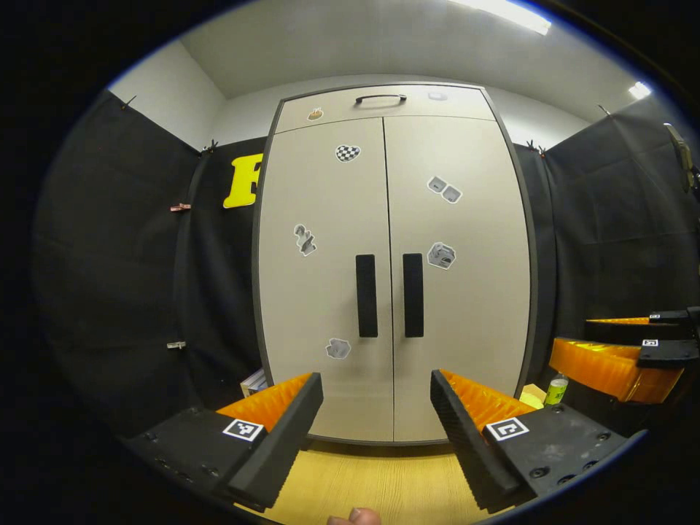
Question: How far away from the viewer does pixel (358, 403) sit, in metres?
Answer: It's about 0.378 metres away.

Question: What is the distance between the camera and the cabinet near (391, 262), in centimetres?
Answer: I'd say 38.3 centimetres.

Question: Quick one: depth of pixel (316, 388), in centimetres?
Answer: Maybe 12.4 centimetres.

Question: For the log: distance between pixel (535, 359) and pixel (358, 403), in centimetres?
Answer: Close to 110.0 centimetres.

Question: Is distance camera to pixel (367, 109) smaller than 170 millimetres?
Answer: nope

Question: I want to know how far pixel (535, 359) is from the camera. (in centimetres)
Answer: That's 84.0 centimetres.

